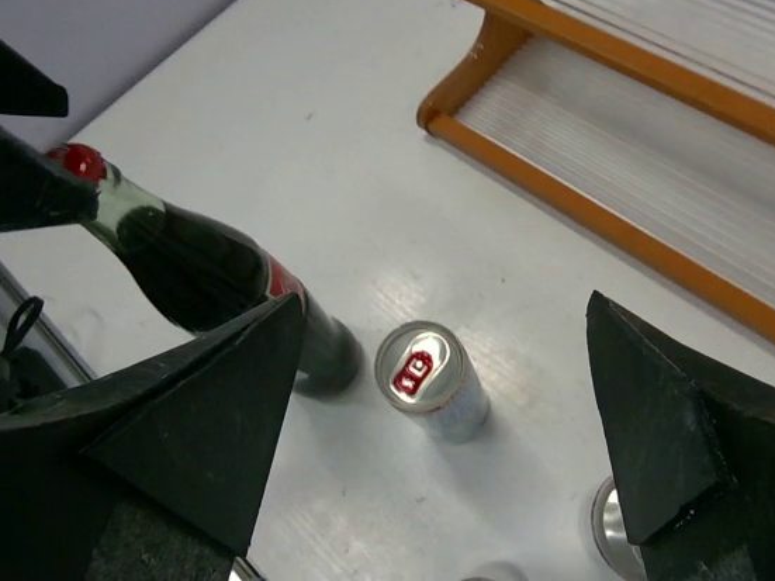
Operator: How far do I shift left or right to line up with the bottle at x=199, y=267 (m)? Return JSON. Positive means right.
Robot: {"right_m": -0.122}
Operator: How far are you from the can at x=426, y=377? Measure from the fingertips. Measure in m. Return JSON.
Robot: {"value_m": 0.163}
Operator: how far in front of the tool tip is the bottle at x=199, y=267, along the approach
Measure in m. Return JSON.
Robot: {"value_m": 0.079}
